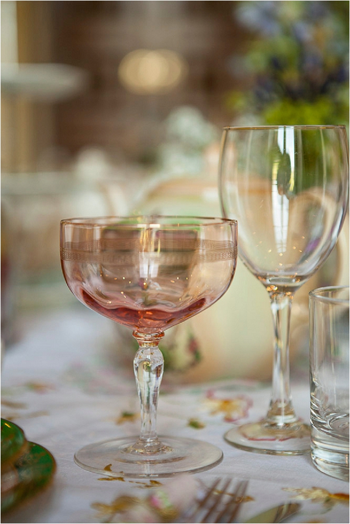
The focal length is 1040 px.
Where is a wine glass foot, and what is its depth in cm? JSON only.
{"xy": [147, 463], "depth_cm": 52.7}
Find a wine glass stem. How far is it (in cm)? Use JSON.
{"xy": [280, 363], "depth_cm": 58.9}
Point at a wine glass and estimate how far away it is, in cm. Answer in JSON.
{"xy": [147, 305], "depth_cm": 51.9}
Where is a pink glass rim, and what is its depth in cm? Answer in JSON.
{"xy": [147, 221], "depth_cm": 59.7}
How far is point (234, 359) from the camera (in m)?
0.699
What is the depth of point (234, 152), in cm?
58.0
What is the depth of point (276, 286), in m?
0.587
